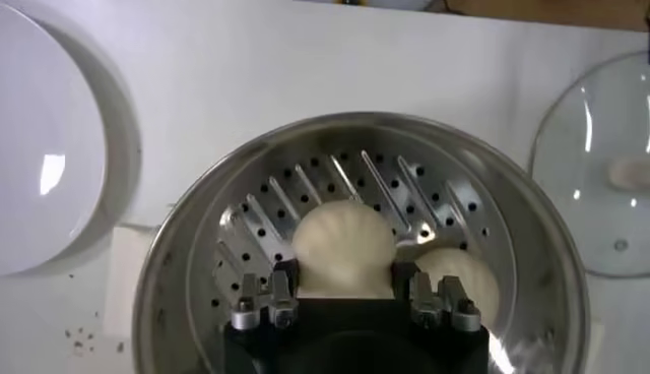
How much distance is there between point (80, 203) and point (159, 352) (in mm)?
256

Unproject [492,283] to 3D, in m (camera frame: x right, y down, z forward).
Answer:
(0.129, 0.075, 0.261)

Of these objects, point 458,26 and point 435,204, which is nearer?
point 435,204

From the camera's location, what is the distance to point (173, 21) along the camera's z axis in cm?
38.4

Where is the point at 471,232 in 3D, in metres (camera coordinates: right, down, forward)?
(0.121, 0.037, 0.281)

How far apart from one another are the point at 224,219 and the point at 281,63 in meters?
0.213

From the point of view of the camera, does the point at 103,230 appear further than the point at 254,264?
Yes

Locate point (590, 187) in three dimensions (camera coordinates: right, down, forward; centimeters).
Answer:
(33.8, -0.1, 42.6)

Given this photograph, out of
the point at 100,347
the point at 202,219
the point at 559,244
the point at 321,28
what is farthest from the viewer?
the point at 100,347

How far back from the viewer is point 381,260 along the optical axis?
0.734ft

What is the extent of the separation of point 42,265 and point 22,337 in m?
0.106

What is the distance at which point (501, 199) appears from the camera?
0.267 metres

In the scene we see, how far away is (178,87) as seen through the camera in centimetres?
39.5

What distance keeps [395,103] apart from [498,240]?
0.667ft

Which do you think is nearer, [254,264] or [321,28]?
[254,264]

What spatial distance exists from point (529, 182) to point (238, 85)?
1.064ft

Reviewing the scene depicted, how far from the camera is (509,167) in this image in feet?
0.660

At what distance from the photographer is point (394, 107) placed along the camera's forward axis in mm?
406

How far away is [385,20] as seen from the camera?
1.291ft

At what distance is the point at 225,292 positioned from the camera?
11.18 inches

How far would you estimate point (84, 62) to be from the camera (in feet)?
1.269

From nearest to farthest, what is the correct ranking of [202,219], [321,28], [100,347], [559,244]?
[559,244], [202,219], [321,28], [100,347]

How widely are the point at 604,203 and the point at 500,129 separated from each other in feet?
0.561
